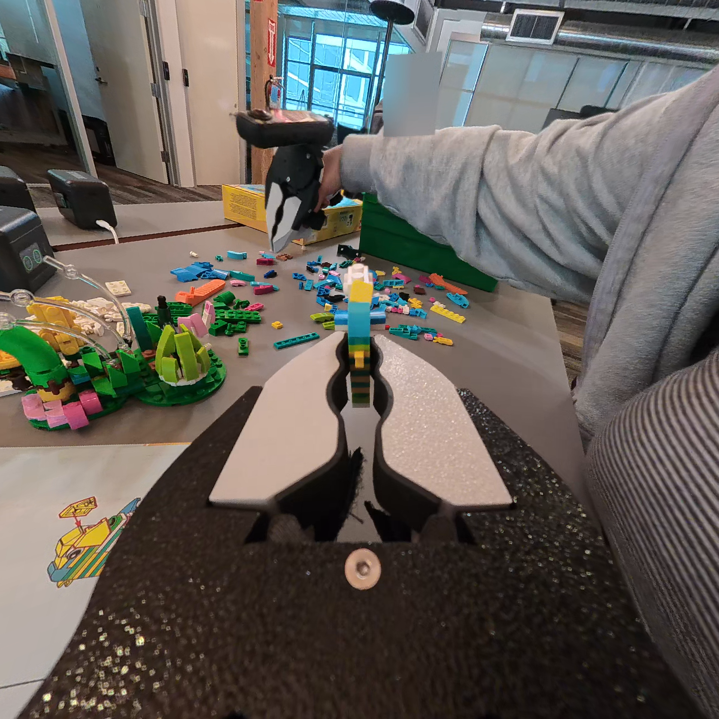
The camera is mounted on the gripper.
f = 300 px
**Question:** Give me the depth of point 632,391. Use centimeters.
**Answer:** Roughly 23.4 centimeters.

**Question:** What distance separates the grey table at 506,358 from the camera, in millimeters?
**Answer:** Approximately 358 millimeters.

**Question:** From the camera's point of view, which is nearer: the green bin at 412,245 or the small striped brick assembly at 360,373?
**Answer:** The small striped brick assembly is the nearer one.

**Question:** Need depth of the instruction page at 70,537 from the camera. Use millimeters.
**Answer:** I'd say 135 millimeters.

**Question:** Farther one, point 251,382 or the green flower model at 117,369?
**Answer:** That would be point 251,382.

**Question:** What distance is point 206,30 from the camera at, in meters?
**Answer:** The camera is 3.477 meters from point 206,30.

